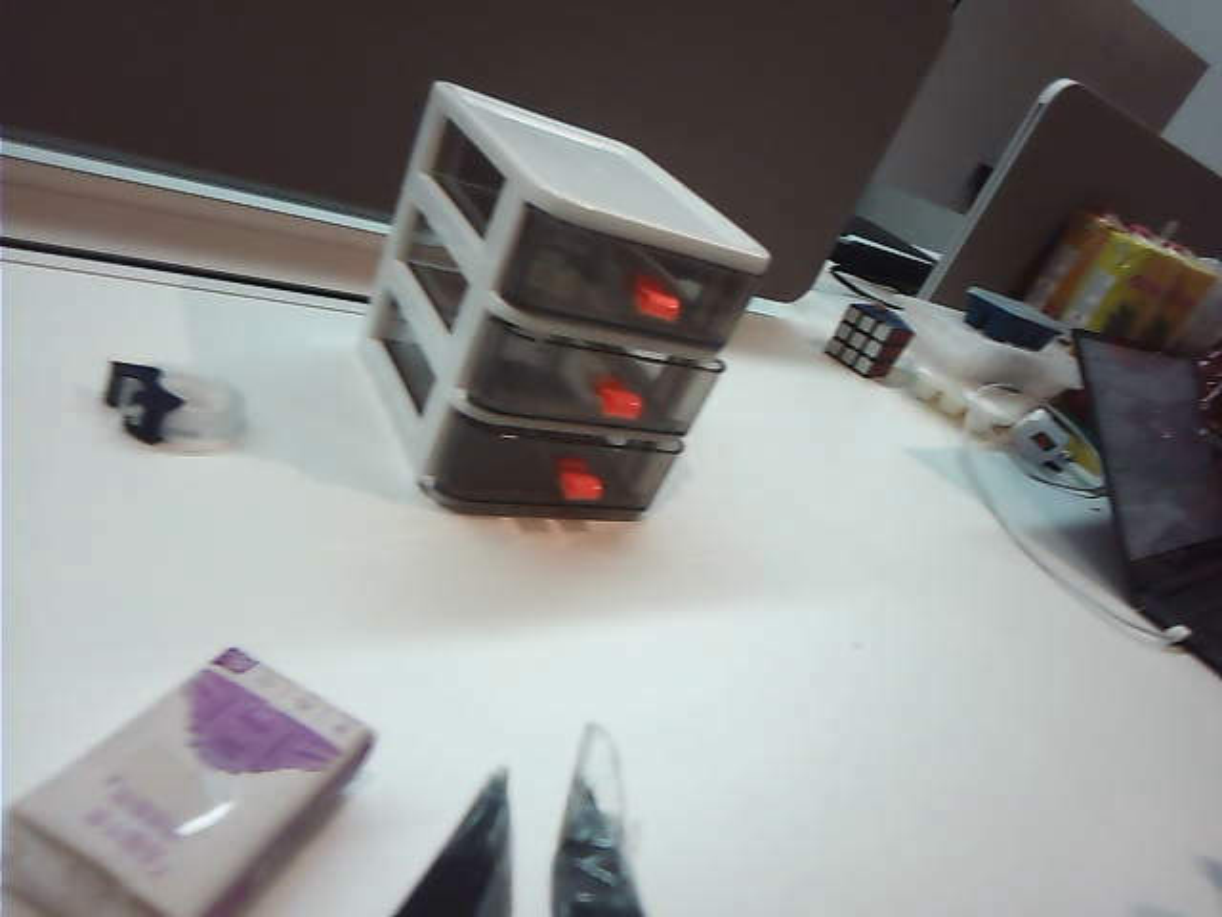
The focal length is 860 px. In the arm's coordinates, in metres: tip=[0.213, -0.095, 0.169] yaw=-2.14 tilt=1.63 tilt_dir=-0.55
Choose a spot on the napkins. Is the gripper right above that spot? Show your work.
Napkins: pixel (189, 784)
Spot straight below the gripper: below the image
Offset right in the image ~ -0.063 m
Offset up in the image ~ 0.094 m
Image right, in the arm's axes = (cos(yaw), sin(yaw)) = (cos(-2.14), sin(-2.14)) = (-0.539, -0.842)
Image up, in the arm's axes = (-sin(yaw), cos(yaw)) = (0.842, -0.539)
Move = offset right * image right + offset up * image up = -0.063 * (-0.539, -0.842) + 0.094 * (0.842, -0.539) = (0.113, 0.002) m
New position = tip + move = (0.213, -0.095) + (0.113, 0.002) = (0.326, -0.093) m
Length of the move = sqrt(0.113**2 + 0.002**2) = 0.113 m
Lined up (within 0.02 m)? 0.113 >= 0.02, so no
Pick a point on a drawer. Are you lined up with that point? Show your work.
Drawer: pixel (577, 308)
Spot straight below the gripper: below the image
Offset right in the image ~ -0.005 m
Offset up in the image ~ 0.315 m
Image right, in the arm's axes = (cos(yaw), sin(yaw)) = (cos(-2.14), sin(-2.14)) = (-0.539, -0.842)
Image up, in the arm's axes = (-sin(yaw), cos(yaw)) = (0.842, -0.539)
Move = offset right * image right + offset up * image up = -0.005 * (-0.539, -0.842) + 0.315 * (0.842, -0.539) = (0.268, -0.166) m
New position = tip + move = (0.213, -0.095) + (0.268, -0.166) = (0.481, -0.261) m
Length of the move = sqrt(0.268**2 + (-0.166)**2) = 0.315 m
Lined up (within 0.02 m)? 0.315 >= 0.02, so no
